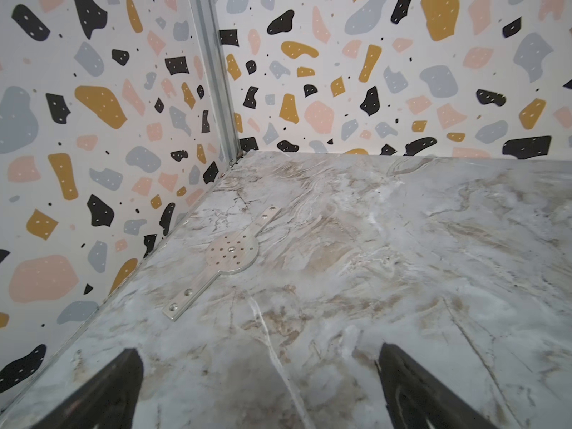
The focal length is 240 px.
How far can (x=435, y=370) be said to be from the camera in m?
0.19

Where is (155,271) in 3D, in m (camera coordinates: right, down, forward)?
(-0.161, 0.066, 0.278)

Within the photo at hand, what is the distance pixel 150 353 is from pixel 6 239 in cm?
18.0

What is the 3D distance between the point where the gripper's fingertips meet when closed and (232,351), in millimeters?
130

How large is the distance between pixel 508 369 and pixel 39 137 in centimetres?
45.7

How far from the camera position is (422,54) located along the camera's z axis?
1.337 ft

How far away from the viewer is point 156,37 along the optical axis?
35.9cm

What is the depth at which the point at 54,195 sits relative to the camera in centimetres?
24.5

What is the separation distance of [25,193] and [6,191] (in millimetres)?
14

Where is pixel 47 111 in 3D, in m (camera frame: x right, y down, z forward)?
(-0.255, -0.104, 0.237)

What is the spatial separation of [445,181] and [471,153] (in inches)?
5.03

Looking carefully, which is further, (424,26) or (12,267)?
(424,26)

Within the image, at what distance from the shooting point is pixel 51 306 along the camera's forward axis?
9.68 inches

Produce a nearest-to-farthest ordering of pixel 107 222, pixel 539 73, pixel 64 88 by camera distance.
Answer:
pixel 64 88 < pixel 107 222 < pixel 539 73

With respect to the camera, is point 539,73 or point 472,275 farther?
point 539,73

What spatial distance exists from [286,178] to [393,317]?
26.9 centimetres

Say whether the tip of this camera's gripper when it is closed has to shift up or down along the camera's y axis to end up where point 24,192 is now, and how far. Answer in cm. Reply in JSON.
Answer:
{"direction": "up", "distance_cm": 7.6}

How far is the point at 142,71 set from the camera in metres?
0.34

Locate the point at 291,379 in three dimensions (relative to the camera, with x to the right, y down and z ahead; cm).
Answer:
(0.3, 12.0, 18.3)

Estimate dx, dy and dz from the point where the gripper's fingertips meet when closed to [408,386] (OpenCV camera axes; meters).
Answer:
(0.049, -0.005, -0.013)

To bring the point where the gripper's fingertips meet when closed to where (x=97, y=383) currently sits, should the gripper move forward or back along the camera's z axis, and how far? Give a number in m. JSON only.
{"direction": "back", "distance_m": 0.025}

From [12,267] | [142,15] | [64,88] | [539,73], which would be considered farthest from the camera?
[539,73]

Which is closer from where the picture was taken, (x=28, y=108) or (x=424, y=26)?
(x=28, y=108)

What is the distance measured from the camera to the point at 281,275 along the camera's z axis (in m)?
0.26

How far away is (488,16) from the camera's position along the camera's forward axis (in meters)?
0.37

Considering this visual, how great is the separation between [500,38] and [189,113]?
0.48 metres

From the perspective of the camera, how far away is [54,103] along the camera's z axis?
24.2 centimetres
